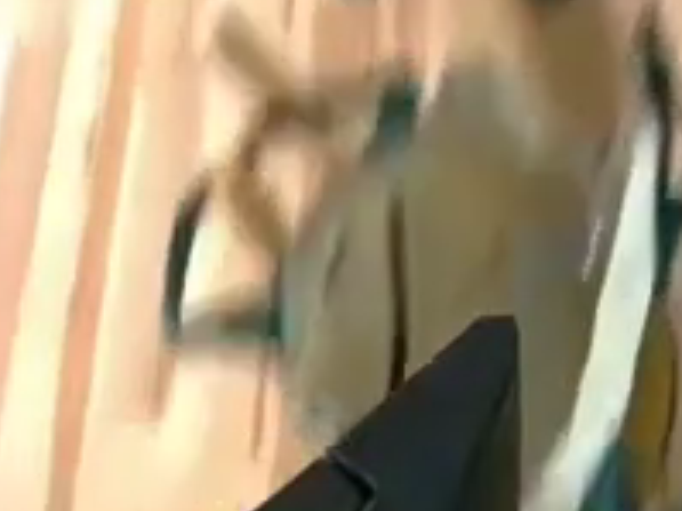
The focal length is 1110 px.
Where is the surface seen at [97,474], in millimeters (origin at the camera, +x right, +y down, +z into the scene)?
(-112, 103, 557)

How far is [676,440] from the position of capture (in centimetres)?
49.0

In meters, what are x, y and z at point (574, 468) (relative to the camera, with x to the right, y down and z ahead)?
(0.078, 0.071, 0.366)

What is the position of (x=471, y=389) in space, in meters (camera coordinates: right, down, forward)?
(0.010, 0.010, 0.088)

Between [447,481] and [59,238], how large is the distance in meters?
0.571

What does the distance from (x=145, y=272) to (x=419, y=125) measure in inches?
8.33

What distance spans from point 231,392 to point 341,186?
0.539 feet

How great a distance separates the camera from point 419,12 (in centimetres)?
62.8

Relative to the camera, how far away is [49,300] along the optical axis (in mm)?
606

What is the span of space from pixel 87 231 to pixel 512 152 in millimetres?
254

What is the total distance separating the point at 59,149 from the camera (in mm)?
648

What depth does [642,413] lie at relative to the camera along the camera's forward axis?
0.387 meters

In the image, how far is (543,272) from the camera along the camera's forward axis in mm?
524

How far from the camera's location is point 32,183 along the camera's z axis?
642 millimetres

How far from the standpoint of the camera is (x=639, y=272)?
389 mm

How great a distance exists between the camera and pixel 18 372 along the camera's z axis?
23.33 inches
